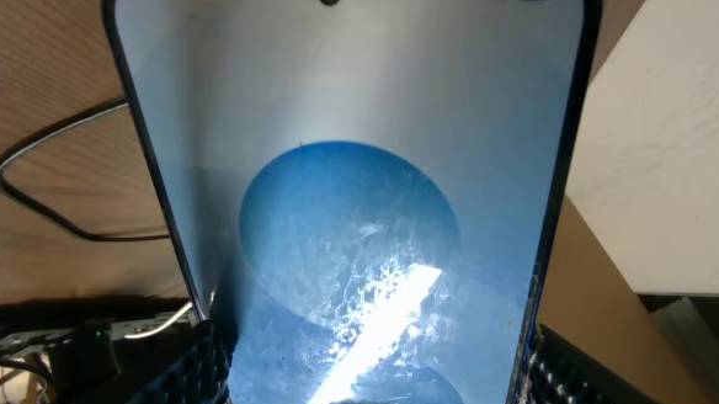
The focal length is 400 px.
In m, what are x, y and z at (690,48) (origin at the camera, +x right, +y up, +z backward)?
(0.347, 0.161, -0.403)

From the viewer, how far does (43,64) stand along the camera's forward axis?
194 mm

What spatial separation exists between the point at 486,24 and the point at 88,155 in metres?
0.28

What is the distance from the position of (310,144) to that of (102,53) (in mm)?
183

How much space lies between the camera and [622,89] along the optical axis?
53.8 centimetres

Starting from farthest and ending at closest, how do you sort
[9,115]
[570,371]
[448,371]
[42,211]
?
1. [42,211]
2. [9,115]
3. [448,371]
4. [570,371]

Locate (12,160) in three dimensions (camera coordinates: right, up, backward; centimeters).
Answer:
(-20.3, 2.4, -24.0)

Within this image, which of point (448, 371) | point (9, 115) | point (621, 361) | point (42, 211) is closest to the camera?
point (448, 371)

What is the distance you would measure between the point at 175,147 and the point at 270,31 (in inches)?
1.20

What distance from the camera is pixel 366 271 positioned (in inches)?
3.39

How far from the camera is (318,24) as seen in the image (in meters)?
0.07

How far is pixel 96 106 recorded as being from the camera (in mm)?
230

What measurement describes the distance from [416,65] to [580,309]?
929mm

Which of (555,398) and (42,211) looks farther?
(42,211)

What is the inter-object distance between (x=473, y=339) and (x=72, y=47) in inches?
8.59

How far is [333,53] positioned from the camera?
71 millimetres

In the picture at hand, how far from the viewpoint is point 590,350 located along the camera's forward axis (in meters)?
0.81

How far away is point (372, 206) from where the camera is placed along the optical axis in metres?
0.08

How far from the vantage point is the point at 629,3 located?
40.3cm

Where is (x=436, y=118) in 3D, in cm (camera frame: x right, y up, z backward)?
(1.4, 1.5, -7.3)

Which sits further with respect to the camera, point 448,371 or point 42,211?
point 42,211

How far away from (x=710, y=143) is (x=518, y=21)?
1.750 feet

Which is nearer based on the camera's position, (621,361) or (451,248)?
(451,248)
